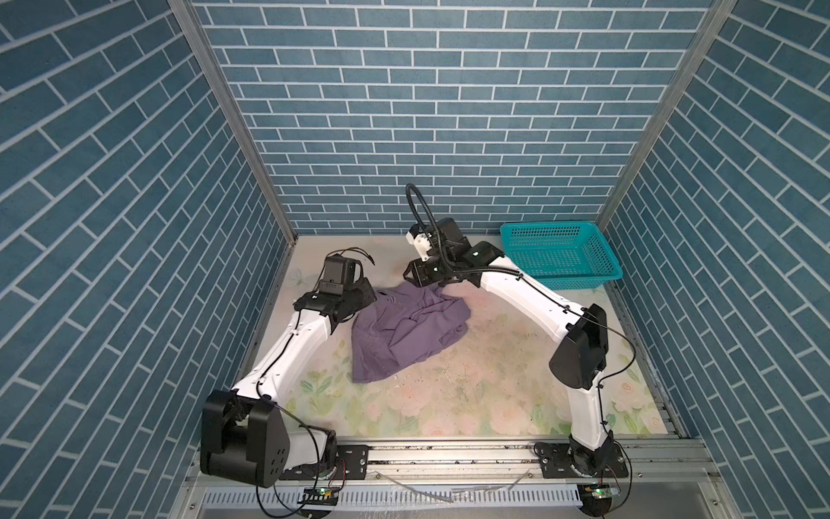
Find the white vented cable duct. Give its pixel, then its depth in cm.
(287, 499), 71.1 cm
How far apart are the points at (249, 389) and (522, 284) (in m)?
0.453
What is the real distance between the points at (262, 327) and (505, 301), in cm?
82.4
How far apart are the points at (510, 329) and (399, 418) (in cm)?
41.3
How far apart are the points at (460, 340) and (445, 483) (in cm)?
35.8
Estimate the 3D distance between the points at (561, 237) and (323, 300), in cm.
90.1
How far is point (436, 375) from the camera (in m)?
0.890
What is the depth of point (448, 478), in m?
0.736
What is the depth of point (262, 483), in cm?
41.3
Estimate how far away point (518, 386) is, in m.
0.874
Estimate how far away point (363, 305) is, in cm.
76.7
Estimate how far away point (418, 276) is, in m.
0.733
